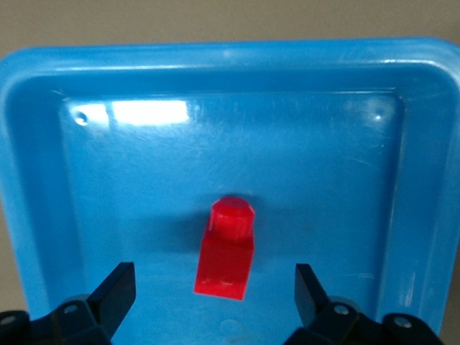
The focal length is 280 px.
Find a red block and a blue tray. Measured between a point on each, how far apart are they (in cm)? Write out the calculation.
Red block: at (224, 251), depth ~ 17.1 cm
Blue tray: at (43, 144), depth ~ 17.0 cm
Gap in the image plane ~ 13.0 cm
Depth gap = 17.1 - 17.0 = 0.1 cm
Distance = sqrt(gap in the image plane**2 + depth gap**2) = sqrt(13.0**2 + 0.1**2) = 13.0 cm
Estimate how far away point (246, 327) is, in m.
0.218
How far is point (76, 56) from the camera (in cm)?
13.5
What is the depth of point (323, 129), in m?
0.176
